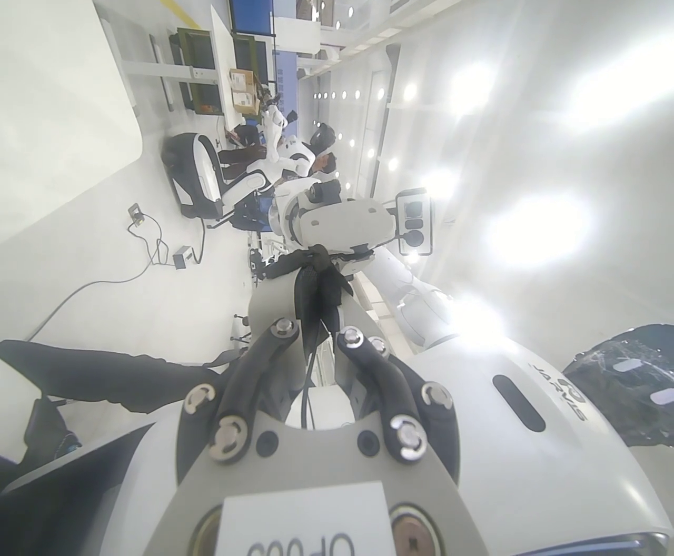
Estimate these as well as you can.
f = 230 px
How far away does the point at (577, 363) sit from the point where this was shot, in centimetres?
43.9

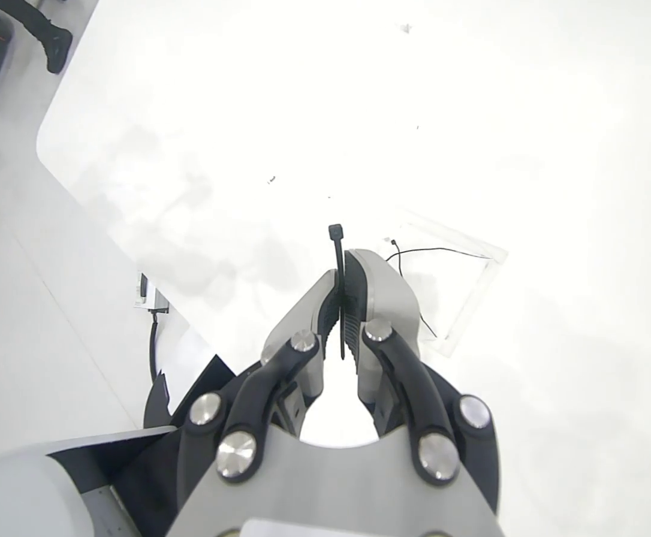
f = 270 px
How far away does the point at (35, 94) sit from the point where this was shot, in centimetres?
177.1

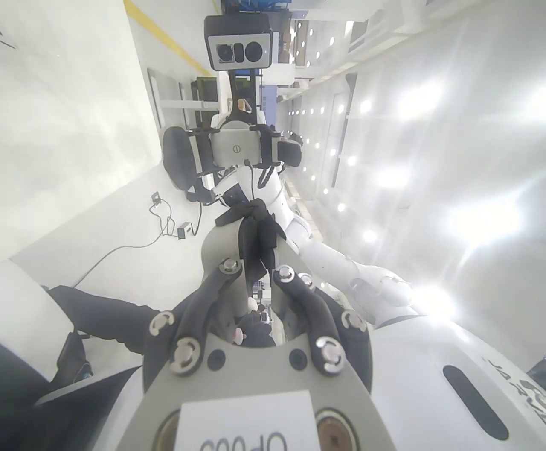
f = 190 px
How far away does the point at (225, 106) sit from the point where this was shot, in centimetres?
172.1

